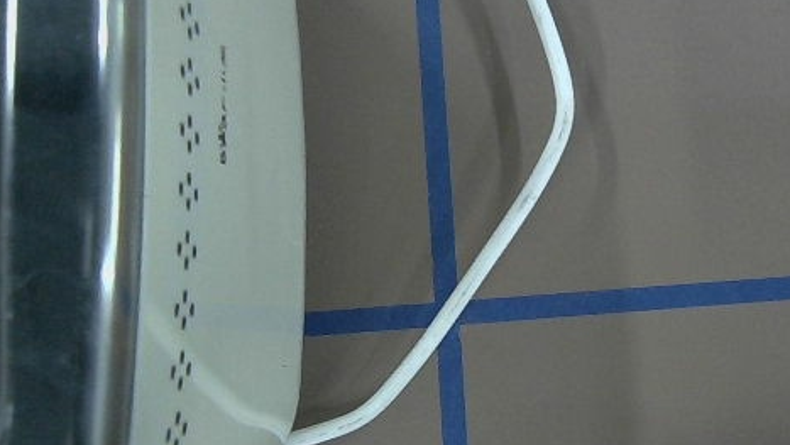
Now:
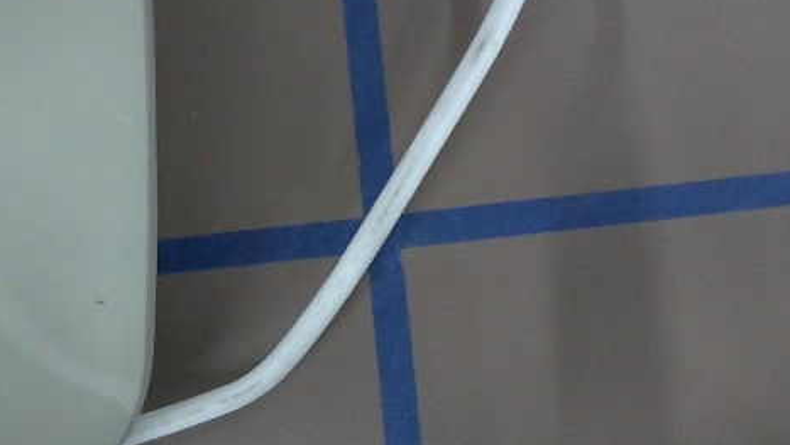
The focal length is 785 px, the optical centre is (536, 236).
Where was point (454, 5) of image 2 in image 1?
[502, 158]
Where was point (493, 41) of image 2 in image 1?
[532, 196]
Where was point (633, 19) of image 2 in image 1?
[624, 173]
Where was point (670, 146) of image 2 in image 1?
[645, 261]
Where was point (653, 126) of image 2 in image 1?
[634, 247]
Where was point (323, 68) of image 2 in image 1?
[410, 198]
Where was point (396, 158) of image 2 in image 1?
[461, 264]
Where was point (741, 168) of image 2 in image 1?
[692, 278]
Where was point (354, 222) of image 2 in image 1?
[428, 306]
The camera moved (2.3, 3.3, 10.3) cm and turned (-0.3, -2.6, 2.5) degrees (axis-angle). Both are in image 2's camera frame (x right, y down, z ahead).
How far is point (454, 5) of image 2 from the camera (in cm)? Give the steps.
In image 1: (502, 158)
Lens distortion: small
With the camera's turn undone = (502, 158) rotated by (0.3, 2.6, -2.5) degrees = (534, 155)
Parallax in y = 155 − 5 = 150 px
Pixels from centre = 155 − 236 = -81 px
Depth = (focal length × move down − pixels from centre × move ahead) ÷ parallax = (785 × 3.3 − (-81) × 10.3) ÷ 150 = (2590.5 − (-834.3)) ÷ 150 = 3424.8 ÷ 150 = 22.8 cm
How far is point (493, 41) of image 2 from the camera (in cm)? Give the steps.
In image 1: (532, 196)
Lens distortion: small
With the camera's turn undone = (532, 196) rotated by (0.3, 2.6, -2.5) degrees = (566, 191)
Parallax in y = 191 − 41 = 150 px
Pixels from centre = 191 − 236 = -45 px
Depth = (focal length × move down − pixels from centre × move ahead) ÷ parallax = (785 × 3.3 − (-45) × 10.3) ÷ 150 = (2590.5 − (-463.5)) ÷ 150 = 3054 ÷ 150 = 20.4 cm
